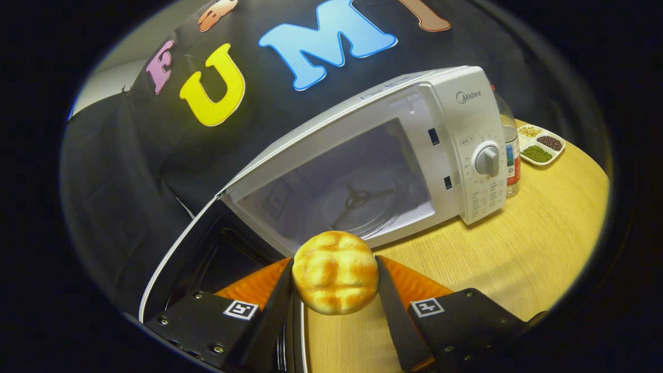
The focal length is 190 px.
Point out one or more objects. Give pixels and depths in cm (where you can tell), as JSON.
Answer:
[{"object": "bench", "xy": [537, 248]}, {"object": "divided dish", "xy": [540, 145]}, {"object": "golden bun", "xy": [334, 272], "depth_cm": 11.2}, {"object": "open microwave", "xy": [376, 161]}, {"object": "bottle", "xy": [510, 144]}]

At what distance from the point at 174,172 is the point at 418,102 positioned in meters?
0.94

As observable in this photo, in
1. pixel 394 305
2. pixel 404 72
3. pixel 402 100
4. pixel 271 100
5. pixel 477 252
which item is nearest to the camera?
pixel 394 305

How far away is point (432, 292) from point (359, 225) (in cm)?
24.3

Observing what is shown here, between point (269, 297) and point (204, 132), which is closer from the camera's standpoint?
point (269, 297)

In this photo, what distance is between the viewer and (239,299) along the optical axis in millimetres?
75

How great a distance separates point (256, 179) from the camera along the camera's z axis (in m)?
0.22

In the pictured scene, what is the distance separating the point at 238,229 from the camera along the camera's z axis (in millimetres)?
256

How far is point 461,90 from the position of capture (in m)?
0.12

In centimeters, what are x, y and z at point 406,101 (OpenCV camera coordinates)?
(7.2, -9.4, 15.4)

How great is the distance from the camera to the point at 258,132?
56.4 centimetres

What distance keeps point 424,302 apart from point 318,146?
174 mm

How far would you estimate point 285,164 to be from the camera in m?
0.20

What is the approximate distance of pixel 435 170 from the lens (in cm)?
19.9

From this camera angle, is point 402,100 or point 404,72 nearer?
point 402,100

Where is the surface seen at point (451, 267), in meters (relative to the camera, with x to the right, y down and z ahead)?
(0.161, 0.126, 0.194)

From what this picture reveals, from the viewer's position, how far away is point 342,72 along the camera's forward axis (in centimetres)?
44.0

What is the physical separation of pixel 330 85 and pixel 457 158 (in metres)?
0.44
